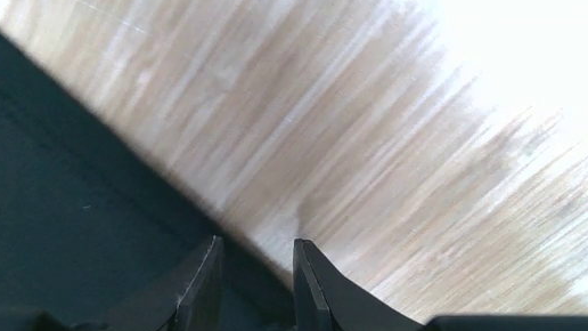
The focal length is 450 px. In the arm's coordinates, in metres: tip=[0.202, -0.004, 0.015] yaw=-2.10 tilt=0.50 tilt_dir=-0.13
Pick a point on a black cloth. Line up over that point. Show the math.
Black cloth: at (1, 176)
Spot straight below the gripper: (260, 239)
Gap right in the picture ≈ -0.097 m
Gap up in the picture ≈ 0.017 m
Picture right, in the arm's axes = (cos(yaw), sin(yaw)) = (cos(-2.10), sin(-2.10)) = (-0.505, -0.863)
Picture up, in the arm's axes = (-sin(yaw), cos(yaw)) = (0.863, -0.505)
Move = gap right × picture right + gap up × picture up = -0.097 × (-0.505, -0.863) + 0.017 × (0.863, -0.505) = (0.064, 0.075) m
Goal = tip + move = (0.202, -0.004) + (0.064, 0.075) = (0.266, 0.071) m
Length of the move = √(0.064² + 0.075²) = 0.099 m
Already lined up (within 0.02 m)? 0.099 ≥ 0.02, so no
